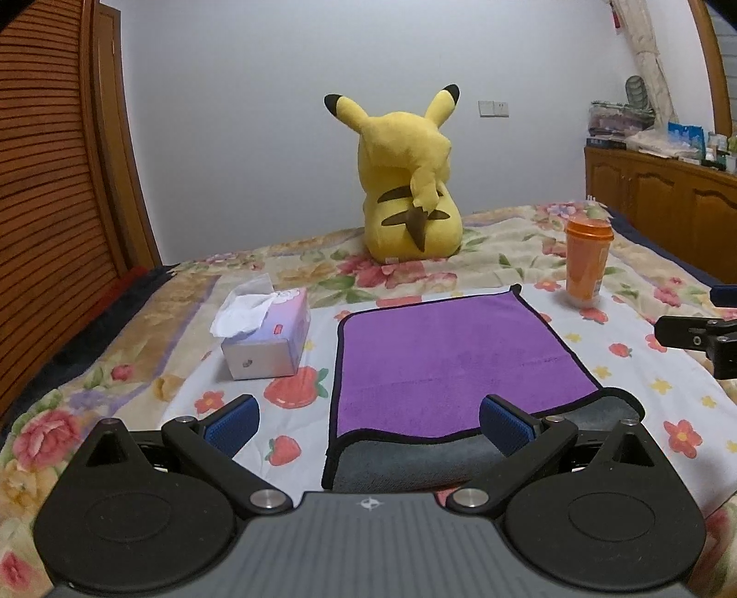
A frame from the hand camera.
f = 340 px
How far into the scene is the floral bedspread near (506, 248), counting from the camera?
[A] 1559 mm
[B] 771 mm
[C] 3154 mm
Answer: [B] 771 mm
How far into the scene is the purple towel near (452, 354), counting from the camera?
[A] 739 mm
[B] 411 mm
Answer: [B] 411 mm
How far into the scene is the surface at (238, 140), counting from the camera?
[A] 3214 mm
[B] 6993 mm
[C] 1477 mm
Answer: [C] 1477 mm
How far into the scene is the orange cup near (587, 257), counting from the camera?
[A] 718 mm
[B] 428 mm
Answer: [B] 428 mm
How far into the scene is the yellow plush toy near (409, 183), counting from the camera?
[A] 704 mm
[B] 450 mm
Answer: [A] 704 mm
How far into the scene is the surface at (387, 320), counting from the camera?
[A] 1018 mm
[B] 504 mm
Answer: [B] 504 mm
